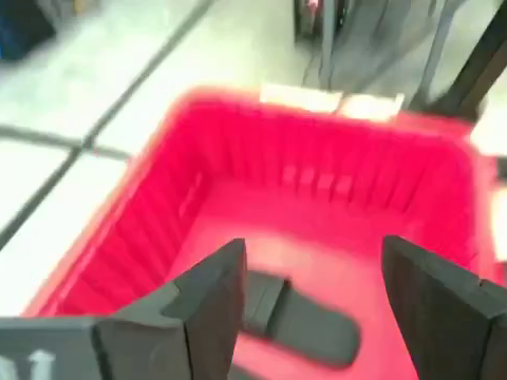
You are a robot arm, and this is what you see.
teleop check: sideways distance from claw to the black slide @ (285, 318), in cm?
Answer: 1.2 centimetres left
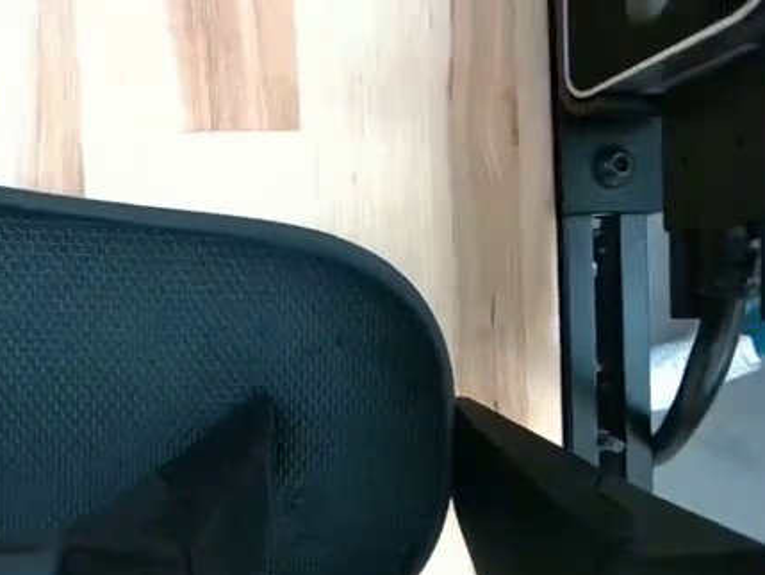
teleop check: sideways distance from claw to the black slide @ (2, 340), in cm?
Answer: 6.1 centimetres left
